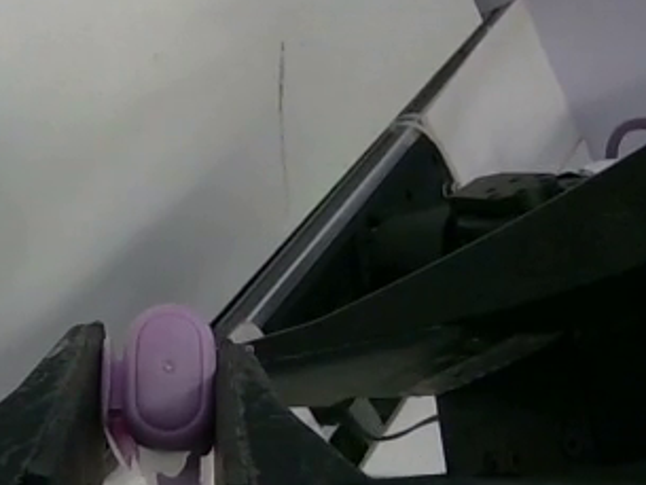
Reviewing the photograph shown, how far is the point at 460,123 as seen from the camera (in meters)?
0.59

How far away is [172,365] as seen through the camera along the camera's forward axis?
12.8cm

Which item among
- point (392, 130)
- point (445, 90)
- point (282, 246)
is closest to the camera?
point (282, 246)

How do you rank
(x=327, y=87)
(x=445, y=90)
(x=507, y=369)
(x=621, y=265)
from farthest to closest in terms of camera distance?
(x=445, y=90) → (x=327, y=87) → (x=507, y=369) → (x=621, y=265)

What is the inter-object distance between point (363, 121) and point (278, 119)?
75 mm

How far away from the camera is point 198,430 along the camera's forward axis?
0.417ft

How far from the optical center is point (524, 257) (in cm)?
15.8

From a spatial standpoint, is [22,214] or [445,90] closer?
[22,214]

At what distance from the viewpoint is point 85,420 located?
11.4 cm

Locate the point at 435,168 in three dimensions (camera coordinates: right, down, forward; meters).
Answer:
(0.070, -0.047, 0.555)

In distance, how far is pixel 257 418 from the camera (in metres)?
0.10

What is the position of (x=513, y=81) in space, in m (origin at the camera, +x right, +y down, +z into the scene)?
(0.140, -0.120, 0.655)

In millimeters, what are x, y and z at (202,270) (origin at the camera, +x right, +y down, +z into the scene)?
(-60, 14, 405)

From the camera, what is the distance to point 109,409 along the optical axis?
12.9 cm

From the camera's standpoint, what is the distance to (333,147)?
0.49 m

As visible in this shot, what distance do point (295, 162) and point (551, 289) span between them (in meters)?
0.32

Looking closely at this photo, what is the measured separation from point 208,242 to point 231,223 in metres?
0.02

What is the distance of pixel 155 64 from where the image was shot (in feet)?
1.30

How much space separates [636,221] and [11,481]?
0.11 m

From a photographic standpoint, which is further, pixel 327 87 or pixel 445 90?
pixel 445 90

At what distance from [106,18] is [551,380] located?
0.28 meters

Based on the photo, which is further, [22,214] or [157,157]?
[157,157]

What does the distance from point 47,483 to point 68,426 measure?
0.048 feet
